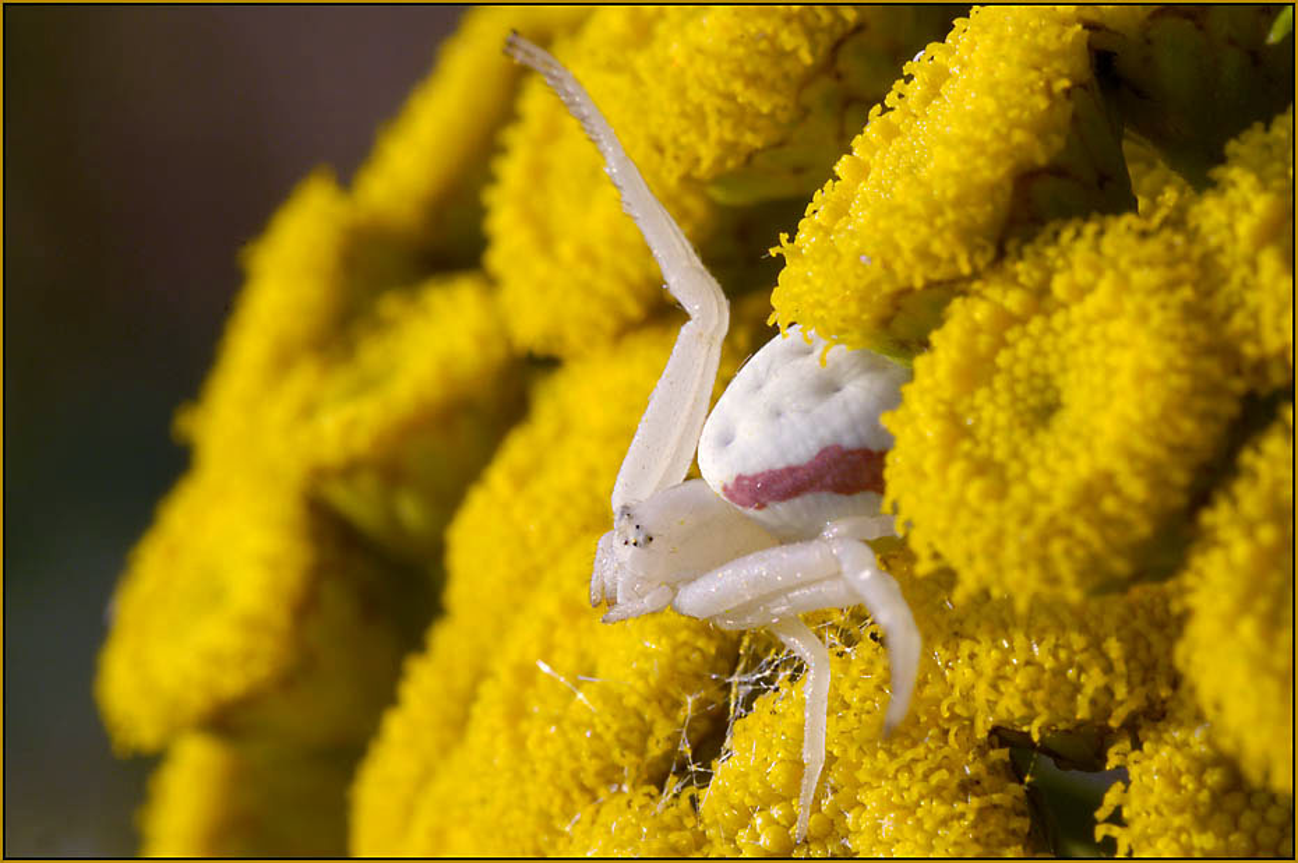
Any idea how far the white crab spider at pixel (751, 469) is from the yellow flower at pixel (1064, 414)?

Roughly 0.010 m.

Along its longest axis, how long is the white crab spider at pixel (751, 469)?

Roughly 0.021 m.

